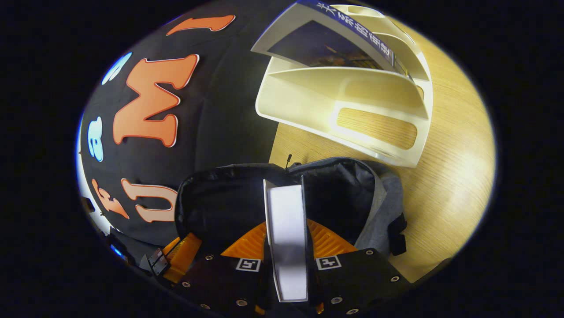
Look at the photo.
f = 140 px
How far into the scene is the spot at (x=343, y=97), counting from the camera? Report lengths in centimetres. Somewhere near 24.4 centimetres.
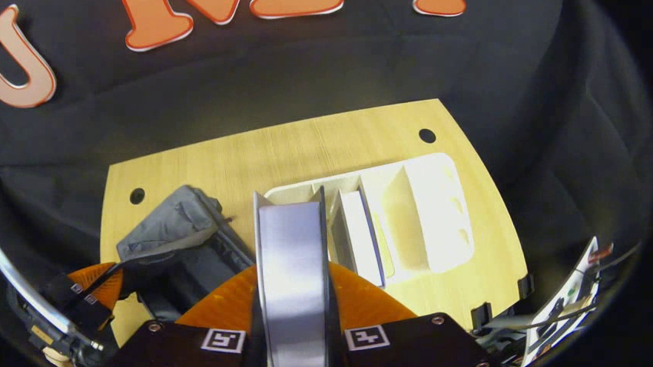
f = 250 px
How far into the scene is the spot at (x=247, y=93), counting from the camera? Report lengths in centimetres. Somewhere near 48.2 centimetres.
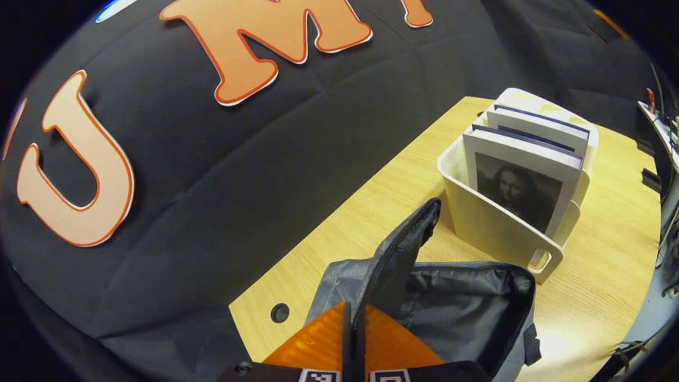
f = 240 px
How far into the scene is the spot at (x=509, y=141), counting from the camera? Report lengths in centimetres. Somewhere near 24.3 centimetres.
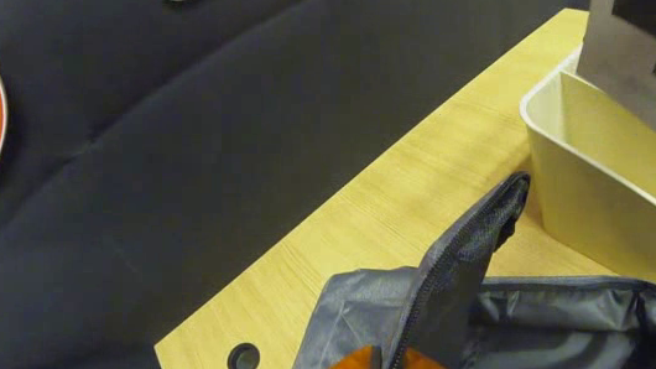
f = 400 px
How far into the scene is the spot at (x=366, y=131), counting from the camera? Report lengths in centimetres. Somewhere near 61.3 centimetres.
